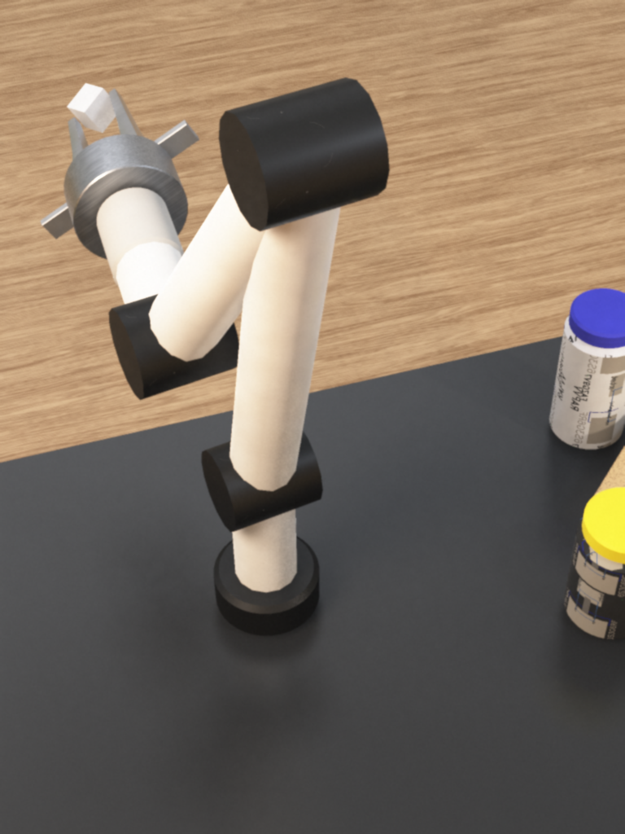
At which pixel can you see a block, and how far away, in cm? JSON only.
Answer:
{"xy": [93, 107], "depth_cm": 105.8}

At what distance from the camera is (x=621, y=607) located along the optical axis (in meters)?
1.004

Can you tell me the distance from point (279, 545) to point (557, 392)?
0.285 metres

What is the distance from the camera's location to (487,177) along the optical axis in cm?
256.6

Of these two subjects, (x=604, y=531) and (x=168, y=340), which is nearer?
(x=168, y=340)

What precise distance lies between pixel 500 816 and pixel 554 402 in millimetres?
353

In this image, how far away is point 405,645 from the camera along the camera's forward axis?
103.7 cm

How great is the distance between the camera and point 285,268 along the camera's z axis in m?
0.736

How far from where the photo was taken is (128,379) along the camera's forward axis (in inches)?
35.34

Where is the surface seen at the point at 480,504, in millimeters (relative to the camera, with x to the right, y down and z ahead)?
(132, 69, 1127)

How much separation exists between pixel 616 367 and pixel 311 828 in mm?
413

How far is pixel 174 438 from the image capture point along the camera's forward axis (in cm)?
117.8

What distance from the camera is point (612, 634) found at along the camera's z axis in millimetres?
1027

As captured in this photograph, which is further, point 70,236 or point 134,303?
point 70,236

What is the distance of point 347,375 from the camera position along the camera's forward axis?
7.305ft

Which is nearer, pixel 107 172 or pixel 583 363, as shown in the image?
pixel 107 172

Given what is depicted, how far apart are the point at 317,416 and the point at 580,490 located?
0.732 feet

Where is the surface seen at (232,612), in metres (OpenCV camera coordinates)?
(-0.058, 0.141, 1.033)
